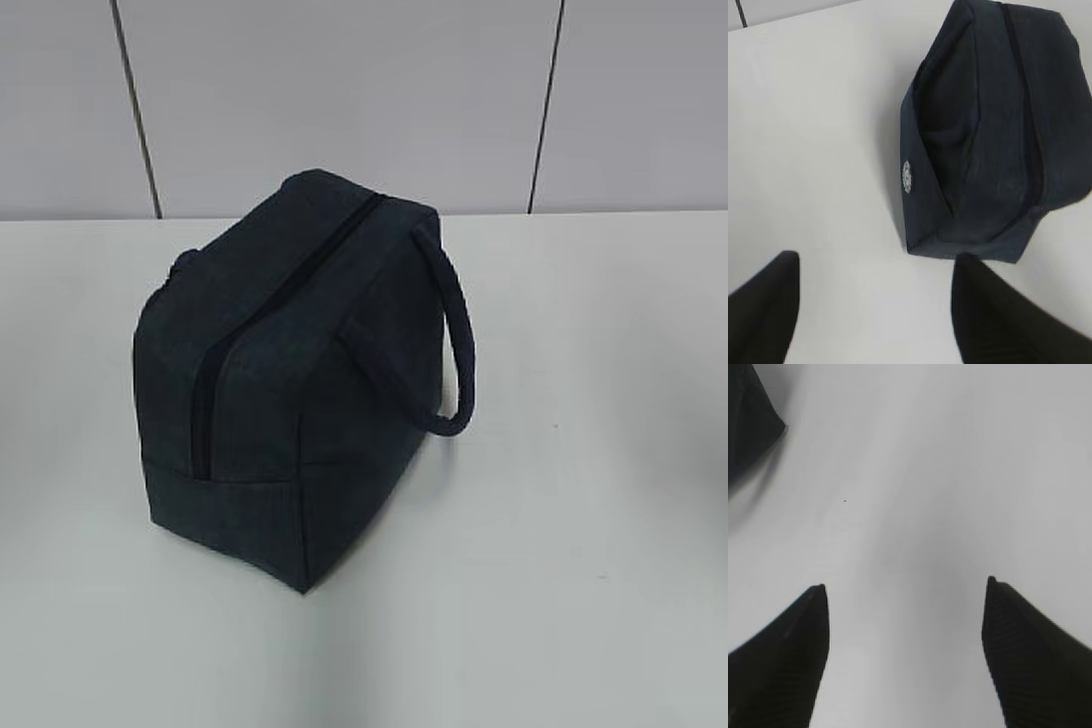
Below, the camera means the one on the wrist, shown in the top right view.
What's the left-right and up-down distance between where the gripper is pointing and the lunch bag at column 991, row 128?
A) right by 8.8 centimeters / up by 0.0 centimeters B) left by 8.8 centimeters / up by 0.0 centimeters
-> A)
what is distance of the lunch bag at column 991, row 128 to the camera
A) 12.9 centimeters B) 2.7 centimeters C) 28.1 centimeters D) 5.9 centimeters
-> C)
